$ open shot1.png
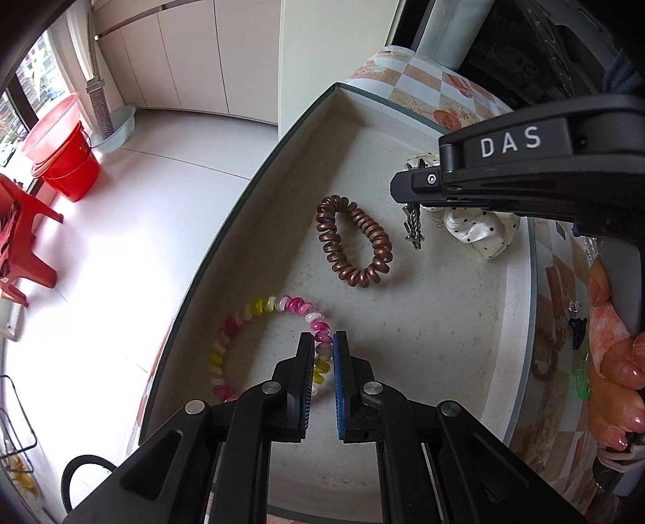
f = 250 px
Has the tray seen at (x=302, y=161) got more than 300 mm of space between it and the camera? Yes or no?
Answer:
No
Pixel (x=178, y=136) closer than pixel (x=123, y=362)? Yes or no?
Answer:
No
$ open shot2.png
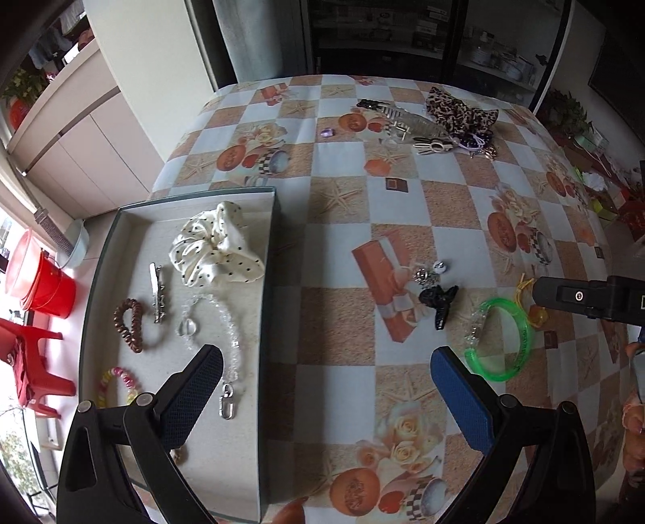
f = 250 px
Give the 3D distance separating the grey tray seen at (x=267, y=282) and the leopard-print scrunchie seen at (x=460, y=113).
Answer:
Approx. 351 mm
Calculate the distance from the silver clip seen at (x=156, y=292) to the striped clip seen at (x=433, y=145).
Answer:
Approx. 375 mm
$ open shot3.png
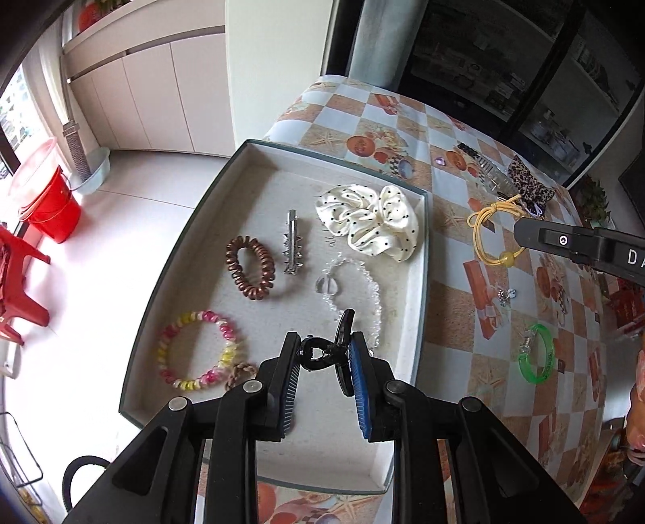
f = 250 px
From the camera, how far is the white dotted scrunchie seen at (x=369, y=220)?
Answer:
Approx. 211 mm
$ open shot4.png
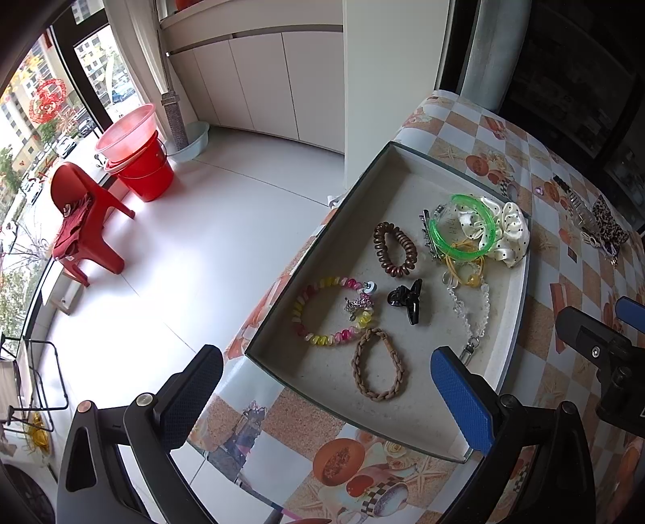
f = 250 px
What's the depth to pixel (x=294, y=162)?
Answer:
Approx. 1094 mm
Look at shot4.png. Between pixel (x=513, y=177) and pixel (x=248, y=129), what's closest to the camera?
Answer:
Pixel (x=513, y=177)
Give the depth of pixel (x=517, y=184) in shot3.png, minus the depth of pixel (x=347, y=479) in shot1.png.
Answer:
217 mm
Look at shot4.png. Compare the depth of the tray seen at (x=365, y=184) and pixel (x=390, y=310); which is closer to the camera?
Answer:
Pixel (x=390, y=310)
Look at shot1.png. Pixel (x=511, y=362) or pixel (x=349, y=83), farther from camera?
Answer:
Pixel (x=349, y=83)
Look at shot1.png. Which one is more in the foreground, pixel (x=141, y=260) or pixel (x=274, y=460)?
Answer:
Pixel (x=274, y=460)
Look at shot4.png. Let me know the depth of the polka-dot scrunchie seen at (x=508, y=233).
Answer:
Approx. 216 mm
